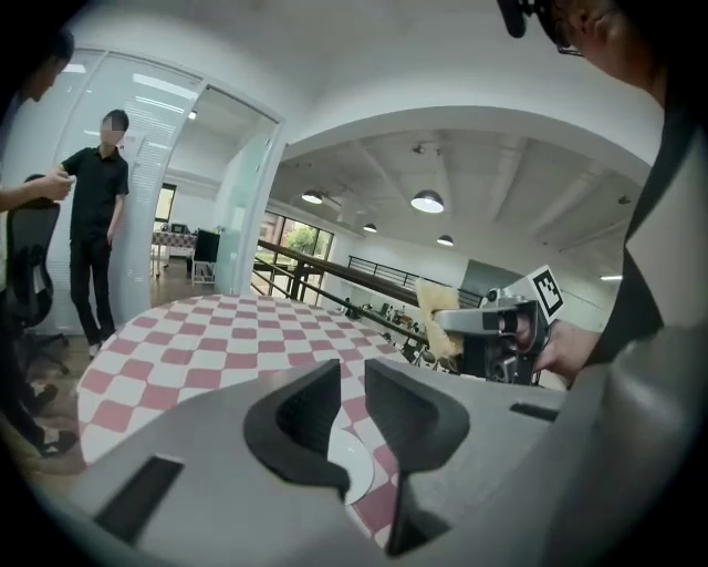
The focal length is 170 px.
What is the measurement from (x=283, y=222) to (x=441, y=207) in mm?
4230

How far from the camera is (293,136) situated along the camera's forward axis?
1.524m

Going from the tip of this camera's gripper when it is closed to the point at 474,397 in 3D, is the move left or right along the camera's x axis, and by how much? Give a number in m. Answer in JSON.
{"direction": "right", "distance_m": 0.039}

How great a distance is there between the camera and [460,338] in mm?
159

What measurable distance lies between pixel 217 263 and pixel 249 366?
2.488 metres

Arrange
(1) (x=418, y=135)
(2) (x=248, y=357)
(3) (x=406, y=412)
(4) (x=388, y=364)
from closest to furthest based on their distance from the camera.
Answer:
1. (3) (x=406, y=412)
2. (4) (x=388, y=364)
3. (2) (x=248, y=357)
4. (1) (x=418, y=135)

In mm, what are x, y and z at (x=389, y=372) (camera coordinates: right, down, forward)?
(25, 57, 89)

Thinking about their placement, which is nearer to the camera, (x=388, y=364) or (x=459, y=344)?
(x=388, y=364)

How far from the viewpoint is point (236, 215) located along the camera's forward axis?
1738 millimetres

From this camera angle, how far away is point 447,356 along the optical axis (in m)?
0.156

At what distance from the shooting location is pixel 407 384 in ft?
0.234

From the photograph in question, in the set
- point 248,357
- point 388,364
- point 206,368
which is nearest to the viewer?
point 388,364

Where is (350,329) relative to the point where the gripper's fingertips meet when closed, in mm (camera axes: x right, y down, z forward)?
(0, 187, 626)

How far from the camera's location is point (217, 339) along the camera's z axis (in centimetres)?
40.8

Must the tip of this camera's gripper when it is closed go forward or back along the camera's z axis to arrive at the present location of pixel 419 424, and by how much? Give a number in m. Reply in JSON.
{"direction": "back", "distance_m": 0.050}

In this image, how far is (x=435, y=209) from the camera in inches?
88.47

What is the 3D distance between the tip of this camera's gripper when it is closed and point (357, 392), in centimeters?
36.6

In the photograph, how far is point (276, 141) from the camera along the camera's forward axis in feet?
4.661

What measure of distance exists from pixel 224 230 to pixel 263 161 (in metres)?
1.190

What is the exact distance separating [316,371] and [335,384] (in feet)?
0.070

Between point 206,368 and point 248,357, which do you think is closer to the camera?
point 206,368

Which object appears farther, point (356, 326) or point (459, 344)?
point (356, 326)

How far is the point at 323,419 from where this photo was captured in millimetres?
87

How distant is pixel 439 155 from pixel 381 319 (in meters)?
2.903

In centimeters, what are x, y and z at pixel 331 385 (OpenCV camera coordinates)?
(-1.1, 7.2, 9.7)

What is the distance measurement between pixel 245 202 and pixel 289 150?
2.687ft

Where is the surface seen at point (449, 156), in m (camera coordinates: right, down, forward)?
(1.654, -1.963, 2.094)
